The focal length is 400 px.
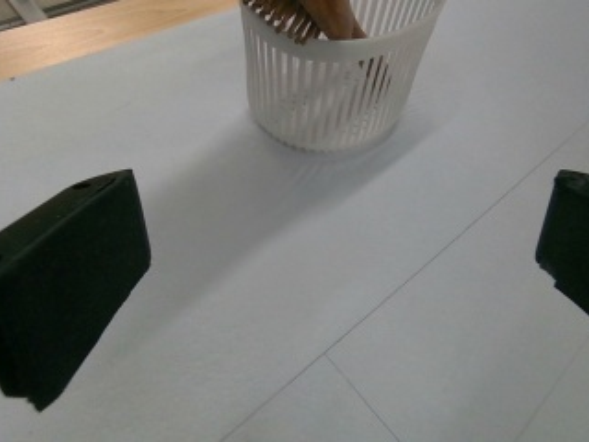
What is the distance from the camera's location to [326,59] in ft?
0.699

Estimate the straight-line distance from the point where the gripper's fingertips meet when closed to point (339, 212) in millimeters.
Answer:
155

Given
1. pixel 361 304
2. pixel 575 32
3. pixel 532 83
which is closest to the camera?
pixel 361 304

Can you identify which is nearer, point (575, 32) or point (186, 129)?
point (186, 129)

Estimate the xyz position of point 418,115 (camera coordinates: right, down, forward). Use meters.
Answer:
(0.102, -0.087, 0.323)

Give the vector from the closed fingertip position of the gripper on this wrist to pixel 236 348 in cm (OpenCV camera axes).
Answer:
(-4.0, 7.0, 10.0)

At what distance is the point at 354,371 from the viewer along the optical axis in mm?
204

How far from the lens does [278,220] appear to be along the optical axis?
0.254m

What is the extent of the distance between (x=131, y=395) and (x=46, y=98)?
0.228m

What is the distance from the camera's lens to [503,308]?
230 millimetres

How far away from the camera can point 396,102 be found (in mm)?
275

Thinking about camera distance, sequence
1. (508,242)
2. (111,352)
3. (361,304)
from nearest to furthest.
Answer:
1. (111,352)
2. (361,304)
3. (508,242)

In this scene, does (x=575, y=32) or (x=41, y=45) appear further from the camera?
(x=575, y=32)

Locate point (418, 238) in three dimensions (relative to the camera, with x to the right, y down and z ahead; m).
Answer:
(0.080, 0.011, 0.254)

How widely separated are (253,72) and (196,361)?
0.584 ft

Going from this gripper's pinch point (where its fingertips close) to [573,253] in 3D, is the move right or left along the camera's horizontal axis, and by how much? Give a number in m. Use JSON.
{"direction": "right", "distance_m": 0.046}

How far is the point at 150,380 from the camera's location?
19.5 centimetres

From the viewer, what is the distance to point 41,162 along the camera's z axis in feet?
0.871

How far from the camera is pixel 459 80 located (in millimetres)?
354

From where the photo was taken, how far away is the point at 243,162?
279mm

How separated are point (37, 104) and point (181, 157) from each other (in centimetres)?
11.6

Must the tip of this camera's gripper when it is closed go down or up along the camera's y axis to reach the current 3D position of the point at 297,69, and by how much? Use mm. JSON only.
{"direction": "up", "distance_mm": 86}

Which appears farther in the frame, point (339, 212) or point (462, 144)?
point (462, 144)

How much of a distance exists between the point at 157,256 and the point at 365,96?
6.19 inches

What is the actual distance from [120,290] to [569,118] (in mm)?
389

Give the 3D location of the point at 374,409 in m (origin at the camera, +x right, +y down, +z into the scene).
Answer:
(0.040, 0.093, 0.195)

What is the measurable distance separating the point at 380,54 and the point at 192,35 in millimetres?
209
